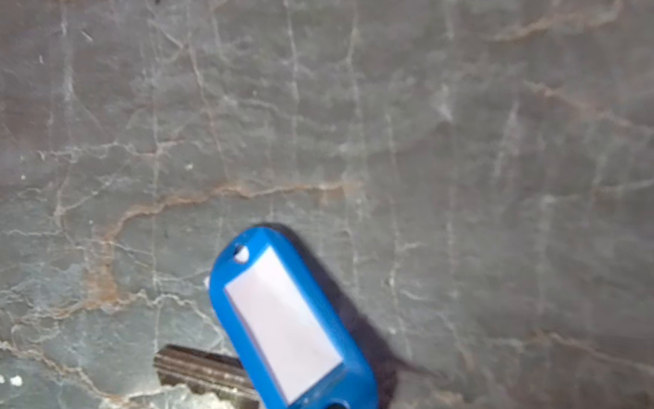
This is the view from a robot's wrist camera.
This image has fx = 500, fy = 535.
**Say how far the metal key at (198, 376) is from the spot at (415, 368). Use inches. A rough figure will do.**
2 in.

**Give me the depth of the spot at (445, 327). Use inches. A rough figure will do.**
4 in.

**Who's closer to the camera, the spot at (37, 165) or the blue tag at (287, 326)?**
The blue tag at (287, 326).

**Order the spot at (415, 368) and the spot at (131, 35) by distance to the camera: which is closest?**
The spot at (415, 368).

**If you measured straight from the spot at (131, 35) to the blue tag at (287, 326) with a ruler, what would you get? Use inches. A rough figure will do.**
3 in.

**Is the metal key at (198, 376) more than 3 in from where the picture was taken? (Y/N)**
Y.

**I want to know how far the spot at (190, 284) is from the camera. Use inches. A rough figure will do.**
5 in.

